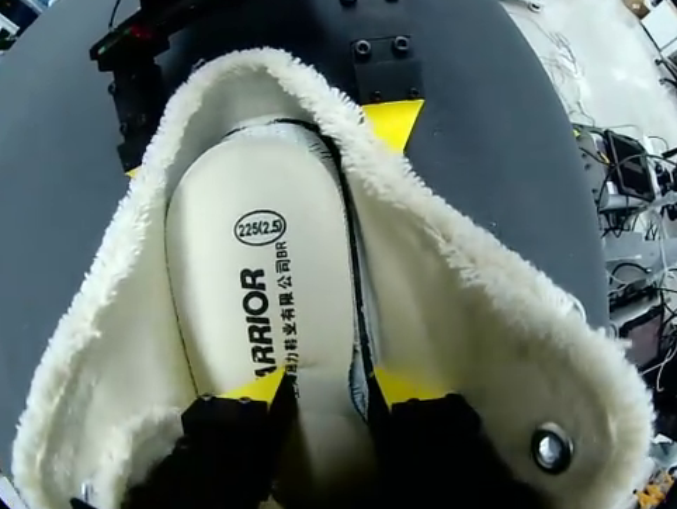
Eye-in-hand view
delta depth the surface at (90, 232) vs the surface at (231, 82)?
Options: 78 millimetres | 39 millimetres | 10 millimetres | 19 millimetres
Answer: 39 millimetres
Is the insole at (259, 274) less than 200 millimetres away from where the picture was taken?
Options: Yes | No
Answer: Yes
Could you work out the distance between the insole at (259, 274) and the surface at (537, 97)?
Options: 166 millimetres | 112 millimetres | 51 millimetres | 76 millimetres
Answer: 166 millimetres
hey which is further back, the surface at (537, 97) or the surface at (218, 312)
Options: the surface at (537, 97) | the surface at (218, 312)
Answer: the surface at (537, 97)
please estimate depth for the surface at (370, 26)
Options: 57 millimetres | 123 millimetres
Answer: 123 millimetres
